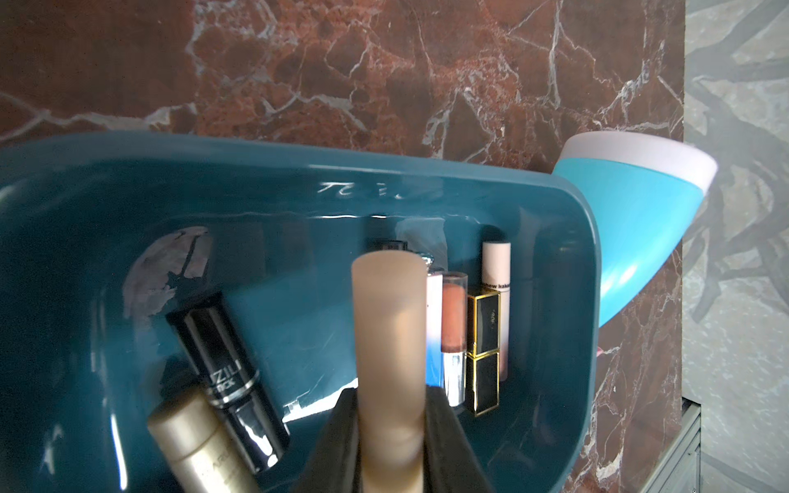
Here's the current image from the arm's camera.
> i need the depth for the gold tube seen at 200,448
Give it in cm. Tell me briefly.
Its depth is about 11.1 cm.
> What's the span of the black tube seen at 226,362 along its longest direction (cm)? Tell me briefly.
About 7.8 cm, I think.
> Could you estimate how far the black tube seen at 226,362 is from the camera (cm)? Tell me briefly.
11.2 cm.
